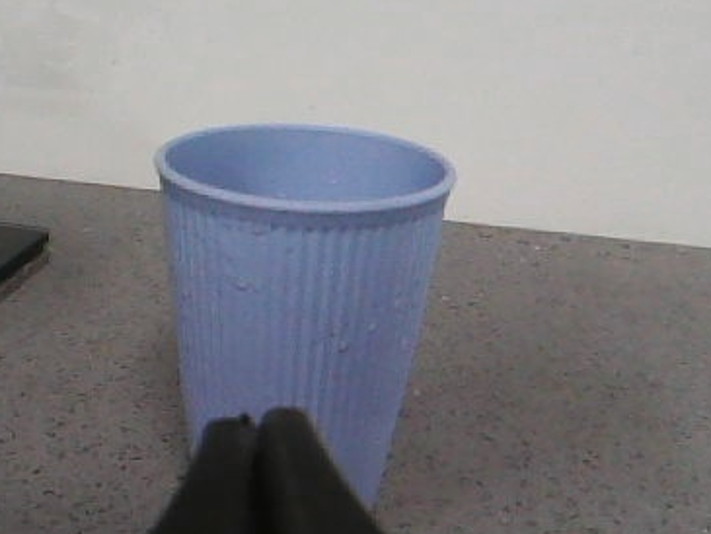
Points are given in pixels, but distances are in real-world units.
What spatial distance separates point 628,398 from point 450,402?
0.229ft

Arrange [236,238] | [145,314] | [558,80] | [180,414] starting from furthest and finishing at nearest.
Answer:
[558,80] > [145,314] > [180,414] > [236,238]

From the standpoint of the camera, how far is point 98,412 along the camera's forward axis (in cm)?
33.7

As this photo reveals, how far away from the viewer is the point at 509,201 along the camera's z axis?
54.9 centimetres

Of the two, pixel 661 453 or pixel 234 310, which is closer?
pixel 234 310

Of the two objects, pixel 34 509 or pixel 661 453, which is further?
pixel 661 453

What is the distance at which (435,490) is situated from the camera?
0.31m

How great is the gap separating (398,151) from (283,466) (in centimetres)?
20.1

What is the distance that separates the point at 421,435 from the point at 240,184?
0.11 metres

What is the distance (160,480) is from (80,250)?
0.21 m

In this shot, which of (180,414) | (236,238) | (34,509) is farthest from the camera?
(180,414)

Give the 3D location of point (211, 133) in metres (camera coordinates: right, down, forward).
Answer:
(-0.044, -0.041, 0.287)

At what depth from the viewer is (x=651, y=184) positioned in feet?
1.75

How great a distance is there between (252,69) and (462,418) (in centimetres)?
26.6

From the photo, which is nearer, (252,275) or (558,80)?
(252,275)

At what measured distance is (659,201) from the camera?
1.767 ft

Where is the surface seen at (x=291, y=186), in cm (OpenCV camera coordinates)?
(-2.1, -2.6, 30.3)

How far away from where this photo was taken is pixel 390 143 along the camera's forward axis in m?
0.29

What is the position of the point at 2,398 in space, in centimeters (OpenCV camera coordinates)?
(-12.8, 4.8, 33.9)

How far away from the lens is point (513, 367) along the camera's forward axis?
0.40 meters

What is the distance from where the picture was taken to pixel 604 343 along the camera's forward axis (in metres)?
0.43

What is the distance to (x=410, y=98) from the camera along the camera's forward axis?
1.749 feet
